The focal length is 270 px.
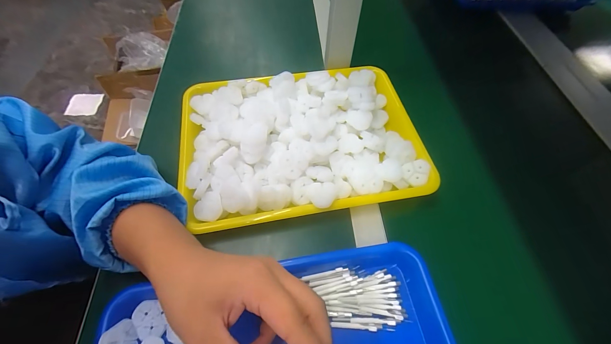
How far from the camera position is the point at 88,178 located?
258 millimetres

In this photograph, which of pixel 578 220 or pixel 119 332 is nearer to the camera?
pixel 119 332

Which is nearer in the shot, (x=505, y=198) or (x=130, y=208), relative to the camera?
(x=130, y=208)

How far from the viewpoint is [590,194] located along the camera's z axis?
923 millimetres

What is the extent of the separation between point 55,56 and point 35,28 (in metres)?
0.414

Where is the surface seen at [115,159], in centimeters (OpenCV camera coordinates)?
(-19.7, -1.3, 27.6)

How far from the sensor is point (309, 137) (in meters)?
0.357

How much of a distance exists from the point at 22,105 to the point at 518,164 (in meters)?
1.280

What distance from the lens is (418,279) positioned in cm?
29.6

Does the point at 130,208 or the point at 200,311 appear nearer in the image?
the point at 200,311

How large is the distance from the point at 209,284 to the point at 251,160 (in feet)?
0.593

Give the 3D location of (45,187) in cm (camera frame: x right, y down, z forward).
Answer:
(-25.6, 1.5, 26.2)

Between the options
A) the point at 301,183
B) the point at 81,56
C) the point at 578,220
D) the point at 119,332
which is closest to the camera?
the point at 119,332

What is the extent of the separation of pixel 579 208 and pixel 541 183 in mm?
147

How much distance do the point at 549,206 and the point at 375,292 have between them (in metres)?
1.110

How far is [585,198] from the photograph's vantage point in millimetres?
936

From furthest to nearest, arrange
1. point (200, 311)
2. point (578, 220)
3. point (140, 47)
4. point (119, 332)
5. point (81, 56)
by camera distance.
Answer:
1. point (81, 56)
2. point (578, 220)
3. point (140, 47)
4. point (119, 332)
5. point (200, 311)

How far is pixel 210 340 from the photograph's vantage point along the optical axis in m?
0.182

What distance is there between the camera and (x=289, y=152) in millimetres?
345

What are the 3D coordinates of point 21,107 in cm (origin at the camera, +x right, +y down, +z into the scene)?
(-29.9, -6.9, 28.0)

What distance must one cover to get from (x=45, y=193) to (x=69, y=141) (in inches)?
2.33

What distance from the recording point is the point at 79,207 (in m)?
0.243

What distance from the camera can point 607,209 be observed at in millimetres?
913
